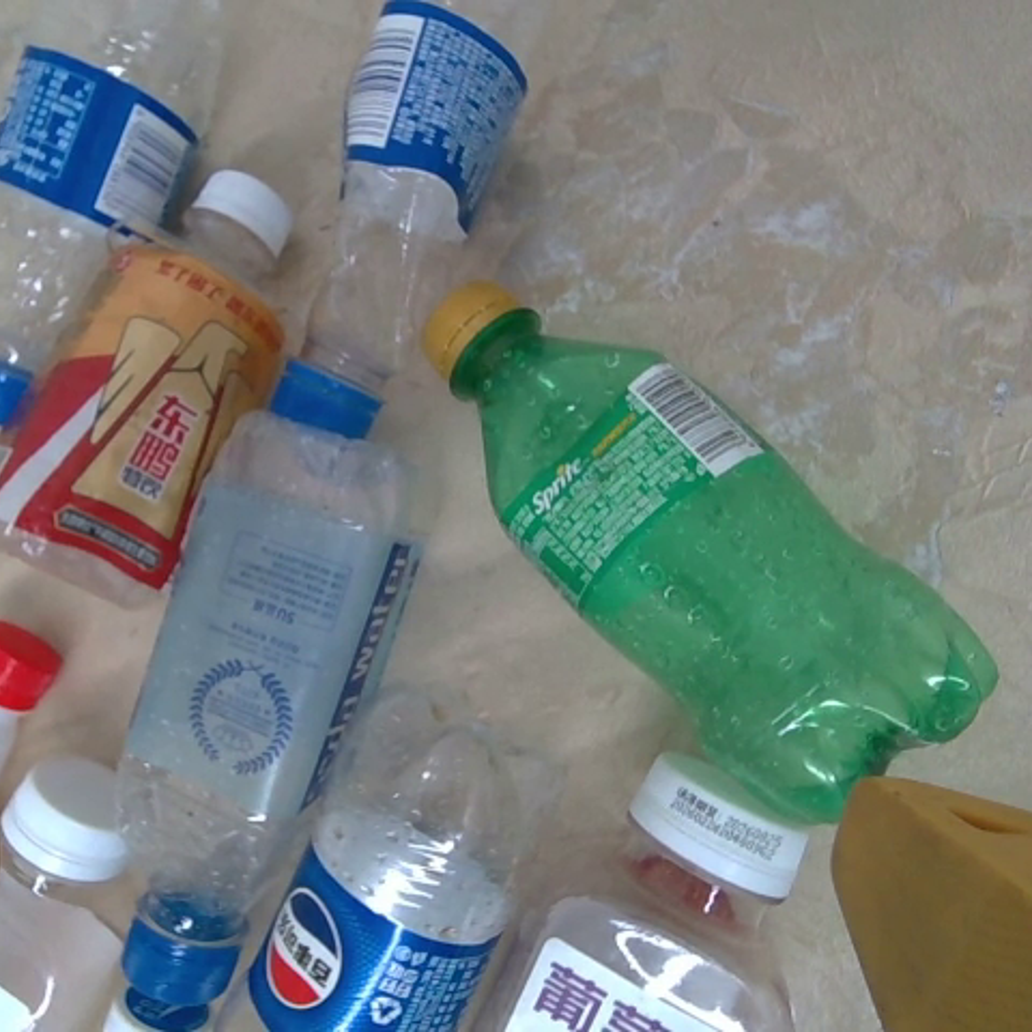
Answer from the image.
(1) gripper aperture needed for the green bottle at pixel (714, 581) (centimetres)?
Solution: 5.8
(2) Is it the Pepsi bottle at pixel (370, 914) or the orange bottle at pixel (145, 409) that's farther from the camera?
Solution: orange bottle
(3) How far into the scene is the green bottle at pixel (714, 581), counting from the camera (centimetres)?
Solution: 18.3
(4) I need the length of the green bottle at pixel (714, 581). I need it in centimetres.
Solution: 15.3
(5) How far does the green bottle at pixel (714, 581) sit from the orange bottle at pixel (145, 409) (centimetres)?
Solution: 15.2
